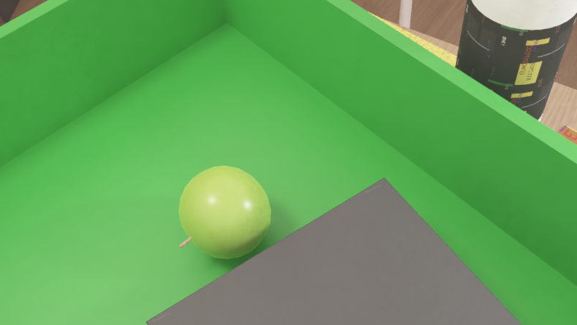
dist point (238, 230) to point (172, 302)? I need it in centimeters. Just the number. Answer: 8.2
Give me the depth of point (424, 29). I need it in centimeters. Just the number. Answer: 183.8
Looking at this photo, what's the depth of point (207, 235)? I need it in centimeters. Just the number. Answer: 47.9
